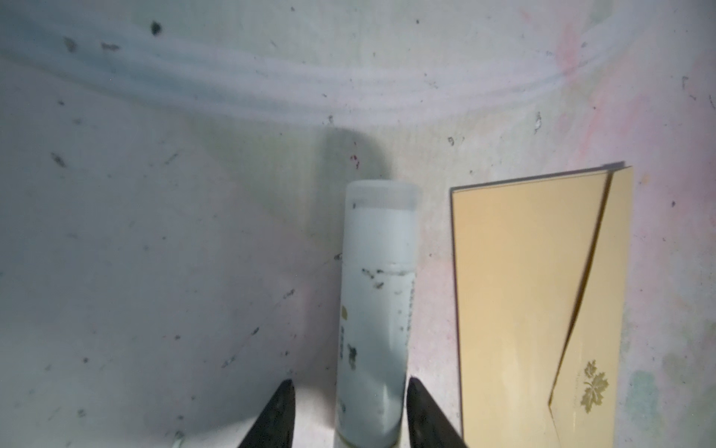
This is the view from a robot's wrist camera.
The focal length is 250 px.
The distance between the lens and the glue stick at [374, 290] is 7.7 cm.
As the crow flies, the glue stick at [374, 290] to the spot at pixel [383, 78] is 7.3 cm.
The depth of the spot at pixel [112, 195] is 7.6 cm.
